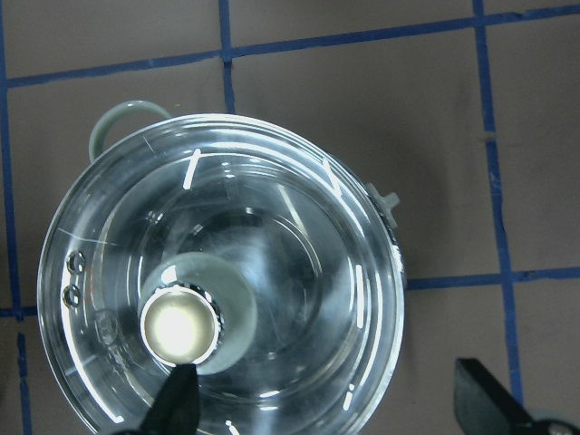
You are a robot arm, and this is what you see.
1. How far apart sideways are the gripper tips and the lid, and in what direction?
7.7 cm left
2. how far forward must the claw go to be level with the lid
~20.1 cm
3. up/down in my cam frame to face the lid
up
